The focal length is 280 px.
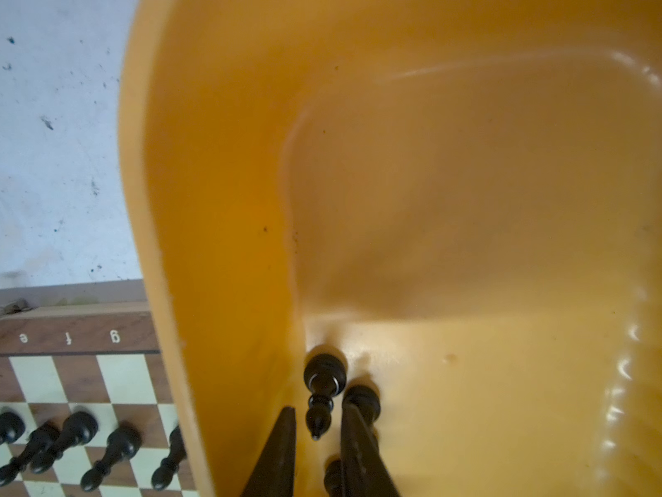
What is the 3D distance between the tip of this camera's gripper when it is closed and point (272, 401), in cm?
1.9

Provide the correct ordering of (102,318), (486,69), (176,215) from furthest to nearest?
(102,318)
(486,69)
(176,215)

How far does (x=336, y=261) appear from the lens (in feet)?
0.379

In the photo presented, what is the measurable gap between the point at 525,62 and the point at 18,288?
0.800 feet

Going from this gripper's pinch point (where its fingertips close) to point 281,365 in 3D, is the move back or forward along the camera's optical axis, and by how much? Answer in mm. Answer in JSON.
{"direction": "forward", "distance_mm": 19}

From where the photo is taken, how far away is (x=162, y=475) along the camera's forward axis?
10.9cm

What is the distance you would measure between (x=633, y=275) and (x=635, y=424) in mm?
59

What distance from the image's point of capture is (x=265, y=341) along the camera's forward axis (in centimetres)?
9.6

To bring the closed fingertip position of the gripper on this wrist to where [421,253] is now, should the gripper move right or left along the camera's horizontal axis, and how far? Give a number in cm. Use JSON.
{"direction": "right", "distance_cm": 4.1}

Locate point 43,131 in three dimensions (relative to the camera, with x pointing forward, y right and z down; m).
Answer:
(0.119, -0.127, -0.048)

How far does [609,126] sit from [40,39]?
21.4 centimetres

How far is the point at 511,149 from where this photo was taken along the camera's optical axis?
0.335ft

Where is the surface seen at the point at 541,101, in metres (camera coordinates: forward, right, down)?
(0.098, 0.070, -0.045)

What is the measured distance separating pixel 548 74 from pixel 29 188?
21.6 centimetres

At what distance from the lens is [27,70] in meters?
0.114

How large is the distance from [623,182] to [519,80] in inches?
1.93

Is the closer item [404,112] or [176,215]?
[176,215]

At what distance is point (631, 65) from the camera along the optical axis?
0.093 meters

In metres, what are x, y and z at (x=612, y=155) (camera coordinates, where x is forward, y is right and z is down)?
(0.100, 0.095, -0.029)

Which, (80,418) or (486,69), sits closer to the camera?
(486,69)

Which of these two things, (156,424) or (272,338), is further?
(156,424)

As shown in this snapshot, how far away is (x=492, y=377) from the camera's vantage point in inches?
4.78

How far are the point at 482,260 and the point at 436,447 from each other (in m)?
0.088

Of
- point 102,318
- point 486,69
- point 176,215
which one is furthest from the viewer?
point 102,318

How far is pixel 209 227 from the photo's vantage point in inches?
2.75

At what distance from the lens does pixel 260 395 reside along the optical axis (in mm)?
91

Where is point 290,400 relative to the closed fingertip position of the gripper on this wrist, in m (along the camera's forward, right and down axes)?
(0.027, -0.012, 0.008)
